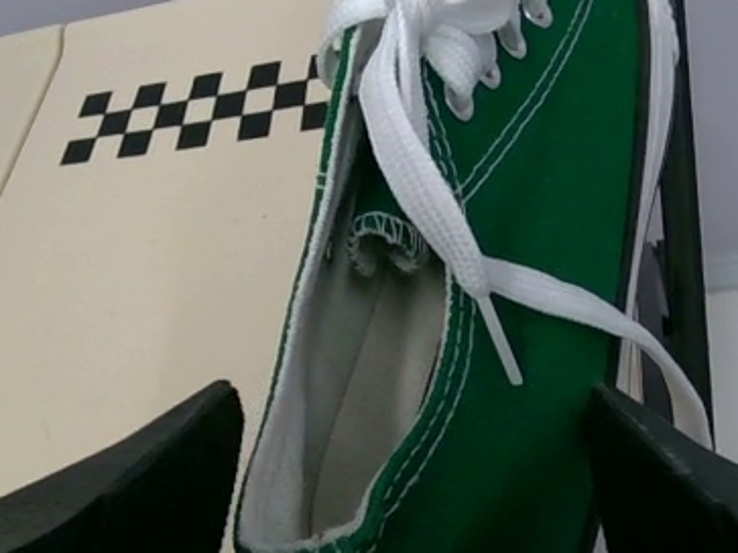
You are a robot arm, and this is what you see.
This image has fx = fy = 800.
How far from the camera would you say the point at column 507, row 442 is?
It's about 13.1cm away.
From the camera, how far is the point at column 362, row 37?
About 14.8cm from the camera.
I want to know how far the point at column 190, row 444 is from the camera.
11.5cm or so.
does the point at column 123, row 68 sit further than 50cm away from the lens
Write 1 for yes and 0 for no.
0
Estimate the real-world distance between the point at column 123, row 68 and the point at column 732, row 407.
I'd say 50.3cm.
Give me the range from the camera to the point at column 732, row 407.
It's about 59.8cm away.
